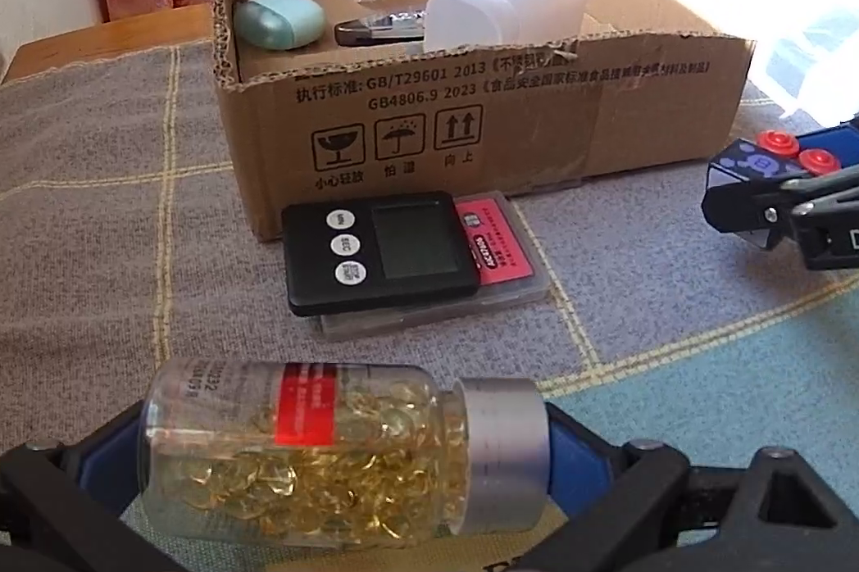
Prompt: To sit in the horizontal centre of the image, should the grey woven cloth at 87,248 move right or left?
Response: right

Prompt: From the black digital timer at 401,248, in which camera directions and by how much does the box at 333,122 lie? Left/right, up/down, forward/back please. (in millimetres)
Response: 25 millimetres left, then 47 millimetres up, then 7 millimetres back

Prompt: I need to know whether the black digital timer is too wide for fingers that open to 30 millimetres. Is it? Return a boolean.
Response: true

